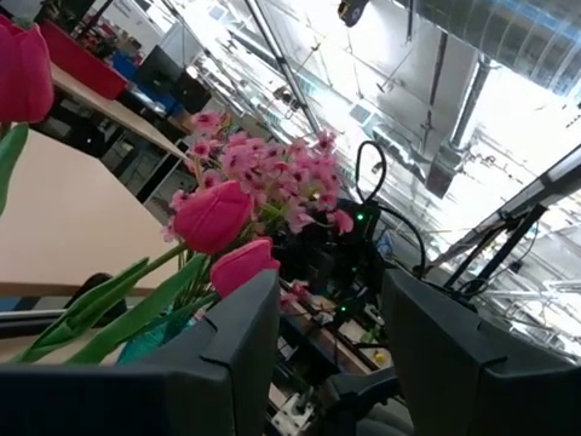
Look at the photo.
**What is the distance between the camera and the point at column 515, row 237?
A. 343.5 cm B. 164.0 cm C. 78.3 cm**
B

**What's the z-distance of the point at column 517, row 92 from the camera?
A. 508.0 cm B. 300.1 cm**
B

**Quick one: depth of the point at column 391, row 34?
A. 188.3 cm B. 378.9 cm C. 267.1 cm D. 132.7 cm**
B

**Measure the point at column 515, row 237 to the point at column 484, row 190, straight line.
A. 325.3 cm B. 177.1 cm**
A

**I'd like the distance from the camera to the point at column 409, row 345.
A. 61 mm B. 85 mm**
B

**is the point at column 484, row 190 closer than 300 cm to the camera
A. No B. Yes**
A

